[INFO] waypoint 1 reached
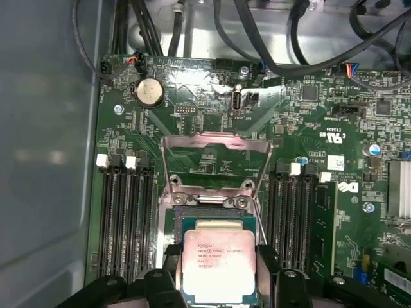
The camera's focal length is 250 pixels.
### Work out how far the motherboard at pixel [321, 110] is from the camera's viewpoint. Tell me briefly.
7.8 in from the camera.

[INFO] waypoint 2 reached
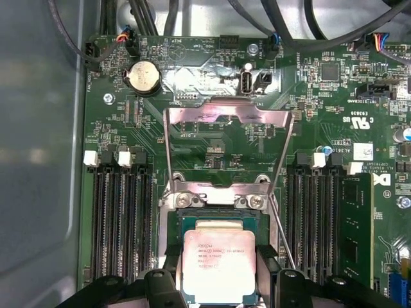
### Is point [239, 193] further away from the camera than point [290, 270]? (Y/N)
Y

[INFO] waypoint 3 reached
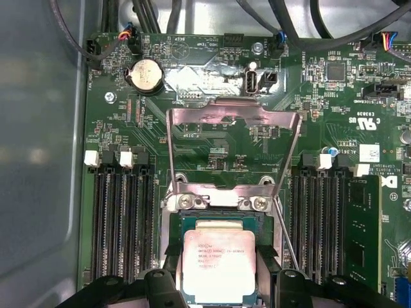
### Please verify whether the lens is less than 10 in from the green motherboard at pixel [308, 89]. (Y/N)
Y

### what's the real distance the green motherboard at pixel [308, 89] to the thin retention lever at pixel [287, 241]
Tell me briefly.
It's about 3.9 in.

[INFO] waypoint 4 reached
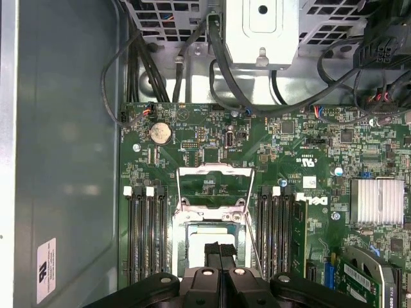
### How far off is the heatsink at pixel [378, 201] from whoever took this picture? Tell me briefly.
I'd say 9.4 in.

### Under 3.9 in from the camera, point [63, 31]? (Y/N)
N

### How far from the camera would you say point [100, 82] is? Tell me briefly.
Its depth is about 8.1 in.

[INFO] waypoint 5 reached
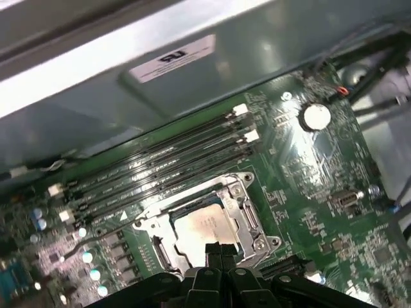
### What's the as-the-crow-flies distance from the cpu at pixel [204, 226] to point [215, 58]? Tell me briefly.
Just about 5.1 in.

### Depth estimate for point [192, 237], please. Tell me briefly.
Point [192, 237] sits about 7.7 in away.

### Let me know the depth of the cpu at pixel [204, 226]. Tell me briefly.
Approximately 7.7 in.

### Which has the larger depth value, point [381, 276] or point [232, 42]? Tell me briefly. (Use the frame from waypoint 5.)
Farther: point [381, 276]

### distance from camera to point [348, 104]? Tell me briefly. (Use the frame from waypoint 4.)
Point [348, 104] sits about 10.3 in away.

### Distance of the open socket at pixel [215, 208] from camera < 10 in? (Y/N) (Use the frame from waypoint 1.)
Y

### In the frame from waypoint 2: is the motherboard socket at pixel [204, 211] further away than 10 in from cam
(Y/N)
N

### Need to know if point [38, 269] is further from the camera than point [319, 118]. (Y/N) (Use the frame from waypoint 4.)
N

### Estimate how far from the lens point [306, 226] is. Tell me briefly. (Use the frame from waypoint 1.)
I'd estimate 7.5 in.

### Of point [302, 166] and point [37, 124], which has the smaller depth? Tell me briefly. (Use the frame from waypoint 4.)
That's point [37, 124].

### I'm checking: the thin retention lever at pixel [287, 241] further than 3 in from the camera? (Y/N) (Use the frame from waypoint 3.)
Y

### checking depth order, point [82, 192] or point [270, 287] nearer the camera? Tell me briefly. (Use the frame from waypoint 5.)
Point [270, 287], by the look of it.

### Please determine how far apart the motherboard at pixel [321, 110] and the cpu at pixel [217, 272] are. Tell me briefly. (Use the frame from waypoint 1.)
5.6 in

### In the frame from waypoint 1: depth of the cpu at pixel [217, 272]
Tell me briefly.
About 5.7 in from the camera.

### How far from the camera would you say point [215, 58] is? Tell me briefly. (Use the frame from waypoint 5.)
Depth: 4.1 in.

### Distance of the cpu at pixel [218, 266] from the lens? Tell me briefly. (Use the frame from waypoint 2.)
5.8 in from the camera.

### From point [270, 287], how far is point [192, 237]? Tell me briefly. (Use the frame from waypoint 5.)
About 3.9 in apart.

